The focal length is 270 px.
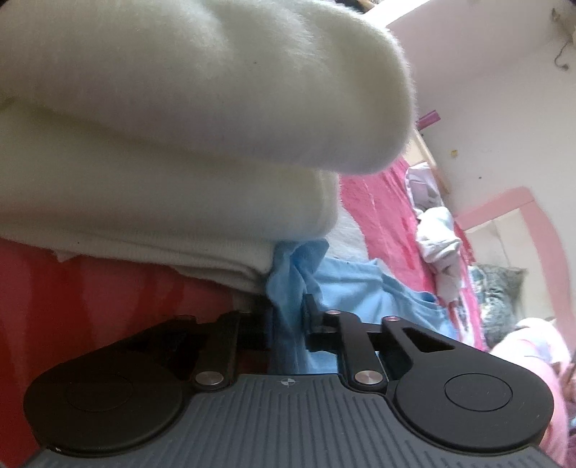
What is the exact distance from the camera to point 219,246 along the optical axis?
12.0 cm

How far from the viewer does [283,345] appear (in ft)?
0.414

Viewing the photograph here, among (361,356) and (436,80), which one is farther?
(436,80)

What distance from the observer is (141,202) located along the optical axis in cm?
8.5

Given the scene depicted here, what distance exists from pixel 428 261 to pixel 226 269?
1.439 ft

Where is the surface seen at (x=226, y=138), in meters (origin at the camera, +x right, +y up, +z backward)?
(-0.018, 0.029, -0.074)

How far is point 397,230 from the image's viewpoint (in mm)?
418

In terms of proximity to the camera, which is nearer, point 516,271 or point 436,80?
point 516,271

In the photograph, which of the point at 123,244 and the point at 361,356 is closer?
the point at 361,356

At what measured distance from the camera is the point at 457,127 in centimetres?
140.1

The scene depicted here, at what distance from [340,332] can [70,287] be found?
11.0 cm

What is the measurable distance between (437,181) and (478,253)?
0.442m

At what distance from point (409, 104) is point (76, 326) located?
0.149 m

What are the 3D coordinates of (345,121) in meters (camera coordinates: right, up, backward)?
(0.017, 0.036, -0.078)

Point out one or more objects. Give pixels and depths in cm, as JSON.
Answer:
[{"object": "shirt", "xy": [292, 284], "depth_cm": 14.2}, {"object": "folded white fleece garment", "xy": [179, 126], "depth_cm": 6.7}]

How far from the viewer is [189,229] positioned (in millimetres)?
105

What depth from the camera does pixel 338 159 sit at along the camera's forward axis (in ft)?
0.290

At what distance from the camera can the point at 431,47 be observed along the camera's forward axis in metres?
1.109
